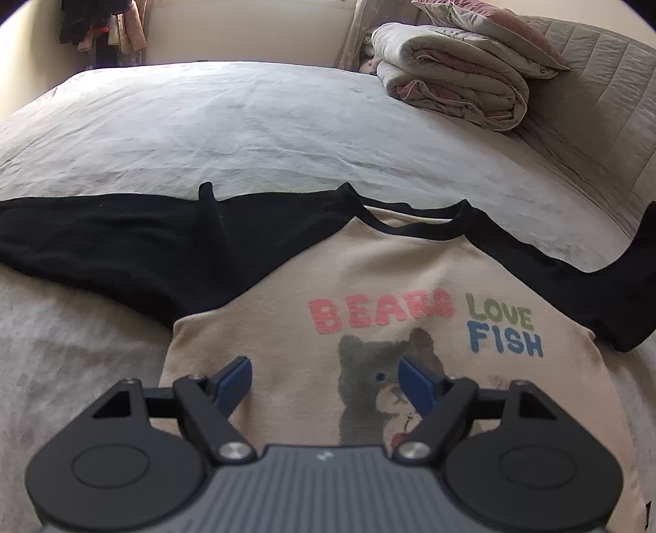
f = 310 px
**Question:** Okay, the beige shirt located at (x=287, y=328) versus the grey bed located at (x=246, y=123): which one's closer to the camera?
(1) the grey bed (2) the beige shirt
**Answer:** (2)

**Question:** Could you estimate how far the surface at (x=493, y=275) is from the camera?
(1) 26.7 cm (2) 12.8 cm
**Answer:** (1)

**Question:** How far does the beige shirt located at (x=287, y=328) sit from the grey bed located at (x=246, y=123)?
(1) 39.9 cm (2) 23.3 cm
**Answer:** (1)

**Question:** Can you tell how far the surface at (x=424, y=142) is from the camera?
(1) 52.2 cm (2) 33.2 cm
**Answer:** (1)

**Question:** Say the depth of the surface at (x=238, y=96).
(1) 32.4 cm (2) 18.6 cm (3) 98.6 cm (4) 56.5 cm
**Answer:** (4)

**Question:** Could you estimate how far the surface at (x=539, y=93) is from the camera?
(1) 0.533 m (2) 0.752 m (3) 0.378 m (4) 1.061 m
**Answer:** (2)

